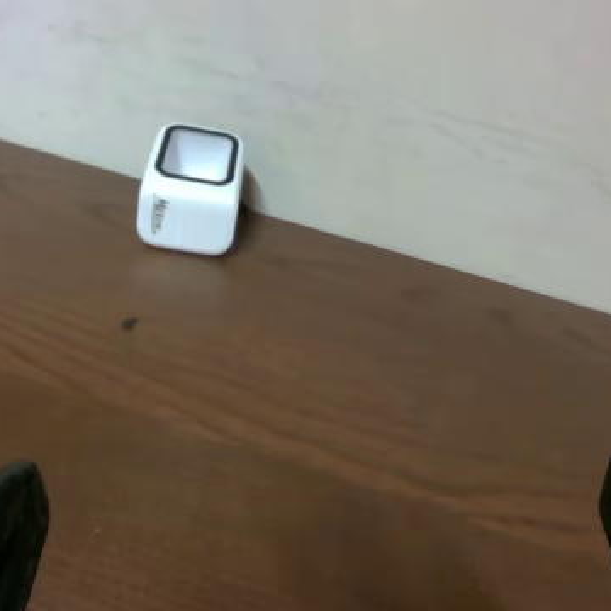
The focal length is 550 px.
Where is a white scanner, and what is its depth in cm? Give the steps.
Location: (192, 179)
Endpoints: (141, 180), (240, 197)
Size in the image = sqrt((240 - 141)^2 + (197 - 180)^2) = 100 px
True size ≈ 8.8 cm
Distance = focal length * true size / size in the image = 550 * 8.8 / 100 = 48.4 cm
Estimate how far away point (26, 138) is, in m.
0.65
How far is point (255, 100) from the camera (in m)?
0.58
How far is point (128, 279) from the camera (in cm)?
45.7
